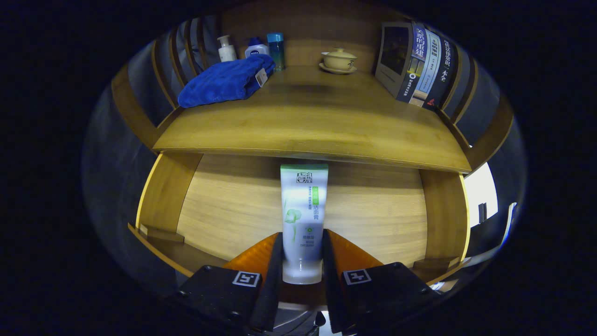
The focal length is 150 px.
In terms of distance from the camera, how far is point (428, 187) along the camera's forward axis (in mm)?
240

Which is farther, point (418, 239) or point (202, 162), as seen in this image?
point (202, 162)

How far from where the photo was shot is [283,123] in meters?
0.18

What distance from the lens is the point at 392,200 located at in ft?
0.83

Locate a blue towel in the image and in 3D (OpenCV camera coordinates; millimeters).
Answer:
(224, 81), at (-126, -170, 175)

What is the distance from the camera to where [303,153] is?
0.507 ft

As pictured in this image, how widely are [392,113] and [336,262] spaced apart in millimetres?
242

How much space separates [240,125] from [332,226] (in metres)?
0.22

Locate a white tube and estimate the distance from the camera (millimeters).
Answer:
[303, 219], 121 millimeters

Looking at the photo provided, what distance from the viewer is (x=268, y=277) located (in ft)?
0.22

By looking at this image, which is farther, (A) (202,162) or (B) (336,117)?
(A) (202,162)

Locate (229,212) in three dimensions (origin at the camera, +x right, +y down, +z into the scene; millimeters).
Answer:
(-135, 79, 249)

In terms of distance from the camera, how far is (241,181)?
0.28 meters

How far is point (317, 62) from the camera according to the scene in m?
0.32

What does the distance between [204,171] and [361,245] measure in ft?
1.17

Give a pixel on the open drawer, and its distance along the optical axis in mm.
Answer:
[224,210], 251 mm

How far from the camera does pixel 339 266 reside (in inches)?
2.96

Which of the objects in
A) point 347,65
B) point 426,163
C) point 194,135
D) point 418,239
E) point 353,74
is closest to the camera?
point 426,163

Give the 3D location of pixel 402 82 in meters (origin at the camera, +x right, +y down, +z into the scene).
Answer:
(0.182, -0.192, 0.181)

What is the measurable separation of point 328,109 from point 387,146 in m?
0.10
